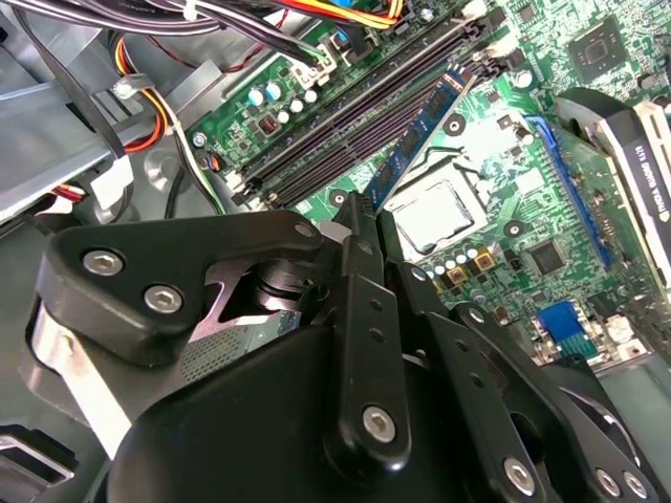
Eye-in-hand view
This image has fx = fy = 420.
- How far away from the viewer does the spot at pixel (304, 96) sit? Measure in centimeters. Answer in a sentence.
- The distance from the camera to the spot at pixel (304, 96) is 20.7 centimeters.
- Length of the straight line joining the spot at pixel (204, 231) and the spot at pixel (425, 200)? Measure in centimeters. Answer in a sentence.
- The direct distance between the spot at pixel (204, 231) and the spot at pixel (425, 200) works out to 16.5 centimeters.
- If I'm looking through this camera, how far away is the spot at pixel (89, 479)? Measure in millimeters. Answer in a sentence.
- The distance between the lens and the spot at pixel (89, 479) is 196 millimeters.
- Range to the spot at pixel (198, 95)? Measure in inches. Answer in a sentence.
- The depth of the spot at pixel (198, 95) is 9.0 inches.
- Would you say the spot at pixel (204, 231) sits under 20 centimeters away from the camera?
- Yes
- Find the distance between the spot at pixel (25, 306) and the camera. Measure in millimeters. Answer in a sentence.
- The spot at pixel (25, 306) has a depth from the camera of 220 millimeters.
